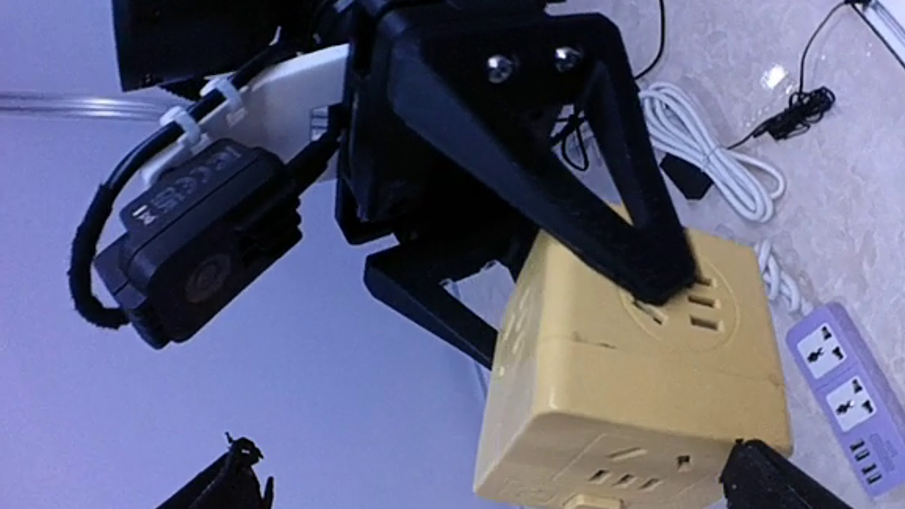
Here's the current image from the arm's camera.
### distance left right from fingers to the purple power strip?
Roughly 0.289 metres right for the purple power strip.

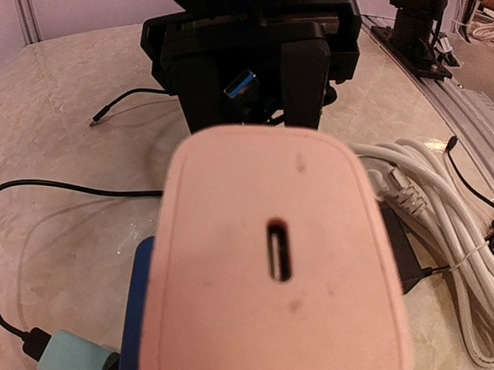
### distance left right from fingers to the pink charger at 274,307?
Roughly 0.003 metres right for the pink charger.

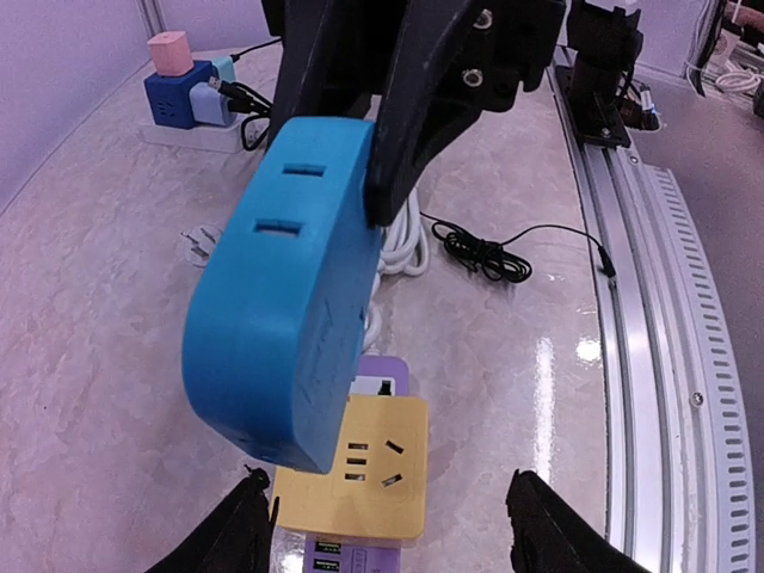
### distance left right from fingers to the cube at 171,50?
Roughly 0.213 metres left for the cube at 171,50.

